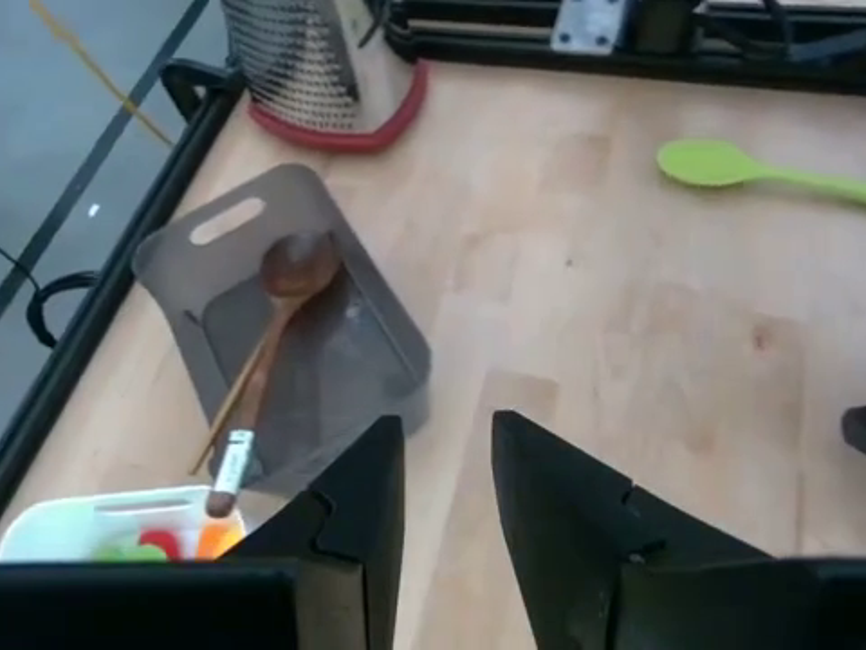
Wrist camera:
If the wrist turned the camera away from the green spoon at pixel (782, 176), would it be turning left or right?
left
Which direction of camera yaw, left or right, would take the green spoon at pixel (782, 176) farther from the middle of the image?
left
